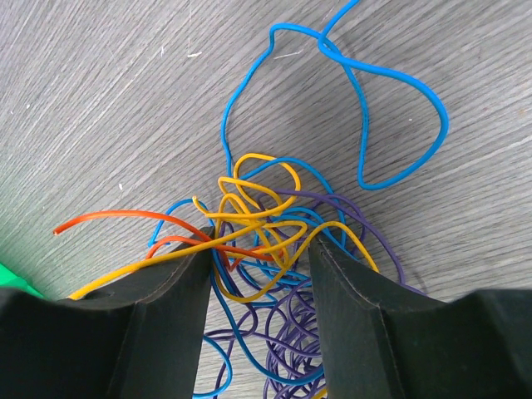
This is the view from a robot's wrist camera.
Would the green divided tray at (10, 278) remain out ahead of the end effector after it moves 2 cm forward?
yes
For alignment with the green divided tray at (10, 278), would you move the gripper left or right?
left
